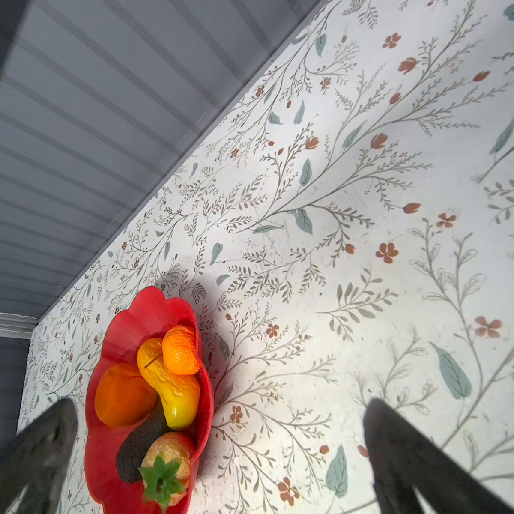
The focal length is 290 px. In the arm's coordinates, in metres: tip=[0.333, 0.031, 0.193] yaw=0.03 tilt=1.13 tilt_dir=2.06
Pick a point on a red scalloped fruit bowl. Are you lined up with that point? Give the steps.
Red scalloped fruit bowl: pixel (154, 315)
Going straight down, the gripper lands at: (384, 410)
Gap right in the picture ≈ -0.259 m
Gap up in the picture ≈ 0.111 m
Picture right, in the arm's axes = (cos(yaw), sin(yaw)) = (cos(0.03), sin(0.03)) = (1.000, 0.030)
Picture up, in the arm's axes = (-sin(yaw), cos(yaw)) = (-0.030, 1.000)
Move = gap right · picture right + gap up · picture up = -0.259 · (1.000, 0.030) + 0.111 · (-0.030, 1.000) = (-0.262, 0.103) m
Goal = tip + move = (0.333, 0.031) + (-0.262, 0.103) = (0.071, 0.134) m
Length of the move = √((-0.262)² + 0.103²) = 0.282 m
Lined up (within 0.02 m)? 0.282 ≥ 0.02, so no
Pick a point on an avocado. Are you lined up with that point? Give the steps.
Avocado: pixel (154, 427)
Going straight down, the gripper lands at: (384, 410)
Gap right in the picture ≈ -0.233 m
Gap up in the picture ≈ -0.014 m
Picture right, in the arm's axes = (cos(yaw), sin(yaw)) = (cos(0.03), sin(0.03)) = (1.000, 0.030)
Picture up, in the arm's axes = (-sin(yaw), cos(yaw)) = (-0.030, 1.000)
Move = gap right · picture right + gap up · picture up = -0.233 · (1.000, 0.030) + (-0.014) · (-0.030, 1.000) = (-0.233, -0.021) m
Goal = tip + move = (0.333, 0.031) + (-0.233, -0.021) = (0.100, 0.010) m
Length of the move = √((-0.233)² + (-0.021)²) = 0.234 m
Lined up (within 0.02 m)? 0.234 ≥ 0.02, so no
